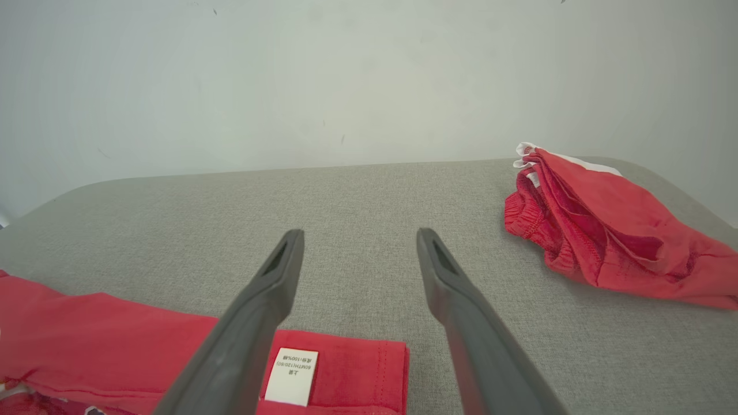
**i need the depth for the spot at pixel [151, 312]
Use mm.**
around 222 mm

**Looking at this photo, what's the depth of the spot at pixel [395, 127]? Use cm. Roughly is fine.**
around 54 cm

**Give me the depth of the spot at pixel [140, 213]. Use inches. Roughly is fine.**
around 15 in

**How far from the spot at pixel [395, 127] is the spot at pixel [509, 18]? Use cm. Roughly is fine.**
around 24 cm

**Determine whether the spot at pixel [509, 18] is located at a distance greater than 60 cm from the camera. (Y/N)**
N

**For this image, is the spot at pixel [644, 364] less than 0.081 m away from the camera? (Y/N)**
N

